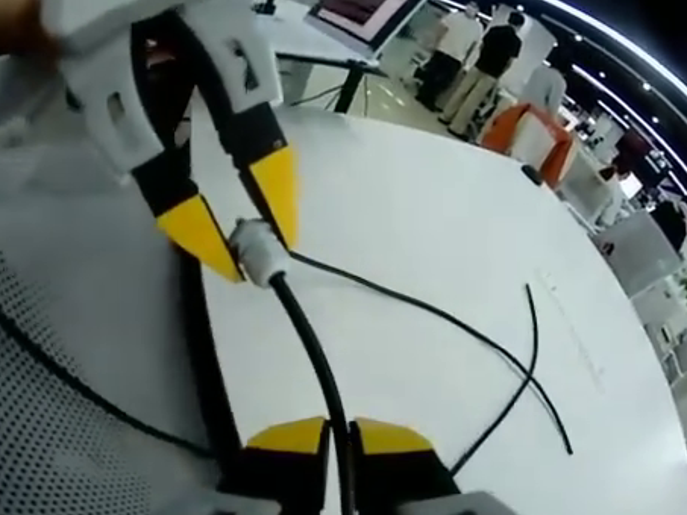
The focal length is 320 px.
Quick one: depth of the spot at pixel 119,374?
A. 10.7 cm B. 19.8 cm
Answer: B
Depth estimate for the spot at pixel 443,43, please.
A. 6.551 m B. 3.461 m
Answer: B
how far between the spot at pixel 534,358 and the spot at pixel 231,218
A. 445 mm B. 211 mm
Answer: A
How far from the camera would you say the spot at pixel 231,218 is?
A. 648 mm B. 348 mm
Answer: B
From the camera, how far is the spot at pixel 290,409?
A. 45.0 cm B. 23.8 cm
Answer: B
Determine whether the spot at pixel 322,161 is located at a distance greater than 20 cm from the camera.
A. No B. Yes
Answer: B
